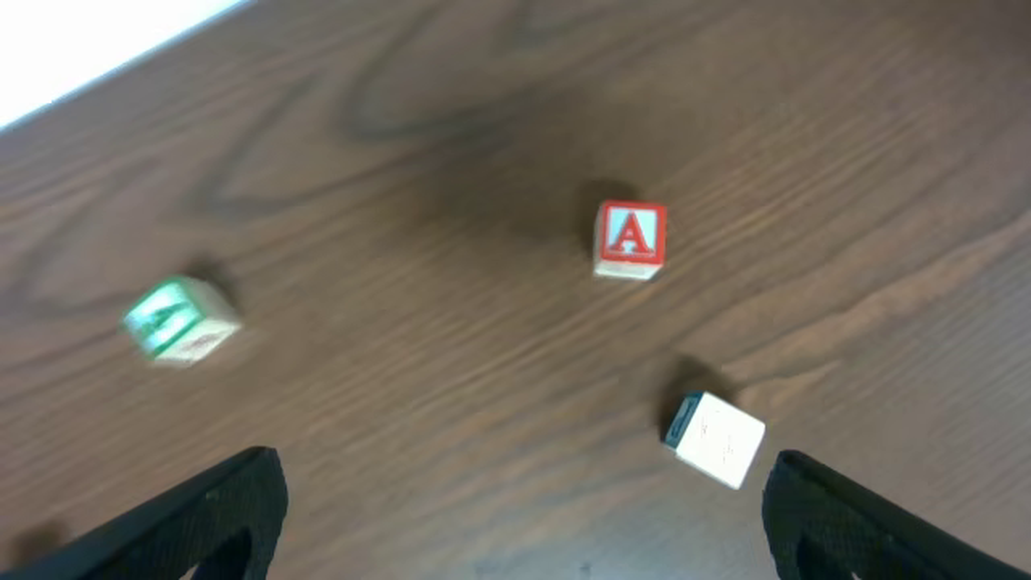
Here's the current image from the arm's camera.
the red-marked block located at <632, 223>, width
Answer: ~3.2 cm
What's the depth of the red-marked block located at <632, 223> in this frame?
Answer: ~24.7 cm
